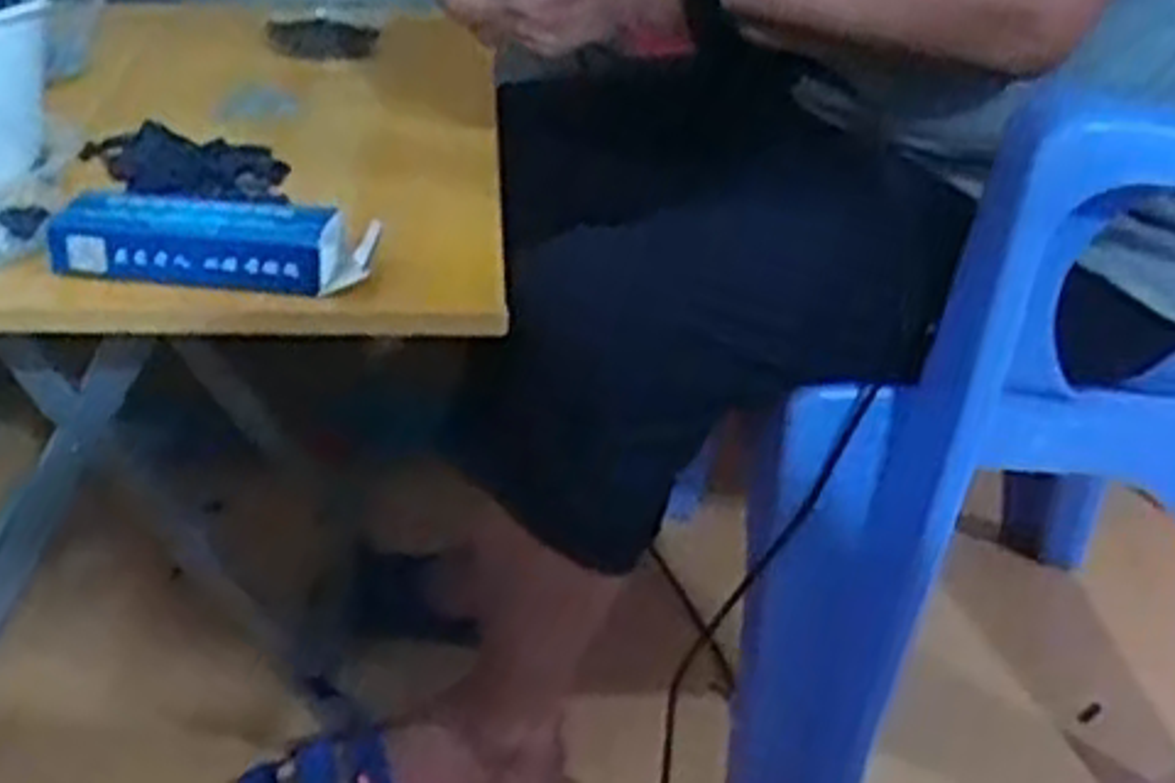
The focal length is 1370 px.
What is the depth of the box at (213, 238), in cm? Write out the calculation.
Edge pixels: (45, 231), (372, 256)
Actual size ≈ 18.2 cm
Apparent size = sqrt((372 - 45)^2 + (256 - 231)^2) = 328 px
Distance = focal length * actual size / apparent size = 1370 * 18.2 / 328 = 76.0 cm
